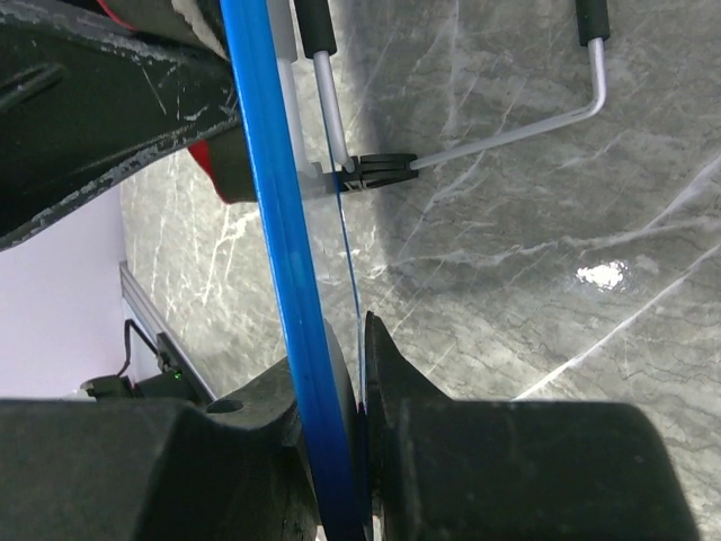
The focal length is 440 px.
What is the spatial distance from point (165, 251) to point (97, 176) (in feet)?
1.786

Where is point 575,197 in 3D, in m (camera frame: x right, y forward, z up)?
(0.087, 0.186, 0.030)

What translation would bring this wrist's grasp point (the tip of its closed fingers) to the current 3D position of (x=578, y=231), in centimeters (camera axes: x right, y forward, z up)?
(9.4, 3.9, 3.4)

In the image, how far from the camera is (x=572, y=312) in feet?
0.649

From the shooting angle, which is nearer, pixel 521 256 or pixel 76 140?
pixel 76 140

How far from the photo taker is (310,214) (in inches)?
2.64

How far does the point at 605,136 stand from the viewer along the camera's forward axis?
0.172 m

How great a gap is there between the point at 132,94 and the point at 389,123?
17.9 cm

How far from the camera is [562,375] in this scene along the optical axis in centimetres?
20.8

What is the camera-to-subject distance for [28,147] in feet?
0.315

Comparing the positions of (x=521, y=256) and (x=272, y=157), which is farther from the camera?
(x=521, y=256)

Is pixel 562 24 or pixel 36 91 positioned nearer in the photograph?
pixel 36 91

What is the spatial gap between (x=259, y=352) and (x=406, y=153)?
28.3 centimetres

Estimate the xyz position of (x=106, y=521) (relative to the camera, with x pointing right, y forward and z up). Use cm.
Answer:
(-1.7, 2.9, -1.7)

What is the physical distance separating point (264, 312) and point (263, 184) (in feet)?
1.236

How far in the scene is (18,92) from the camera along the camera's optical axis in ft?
0.288

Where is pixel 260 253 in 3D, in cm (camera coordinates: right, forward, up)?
(-9.8, 39.8, 1.4)

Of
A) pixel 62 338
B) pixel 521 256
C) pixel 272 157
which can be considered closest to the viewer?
pixel 272 157

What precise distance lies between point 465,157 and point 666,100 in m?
0.087

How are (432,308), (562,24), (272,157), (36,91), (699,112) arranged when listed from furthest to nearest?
(432,308), (562,24), (699,112), (36,91), (272,157)

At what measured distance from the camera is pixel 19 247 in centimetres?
67.6

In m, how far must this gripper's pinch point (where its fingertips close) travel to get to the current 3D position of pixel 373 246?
0.141

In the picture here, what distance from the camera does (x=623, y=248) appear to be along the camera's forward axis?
0.579ft

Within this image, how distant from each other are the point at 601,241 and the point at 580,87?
2.47 inches

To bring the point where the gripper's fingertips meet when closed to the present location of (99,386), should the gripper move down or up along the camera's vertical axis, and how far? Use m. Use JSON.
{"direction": "down", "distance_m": 0.129}

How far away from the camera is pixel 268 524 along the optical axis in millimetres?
54

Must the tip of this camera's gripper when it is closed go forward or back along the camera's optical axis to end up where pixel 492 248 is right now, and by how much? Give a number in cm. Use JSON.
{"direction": "forward", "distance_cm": 7.2}
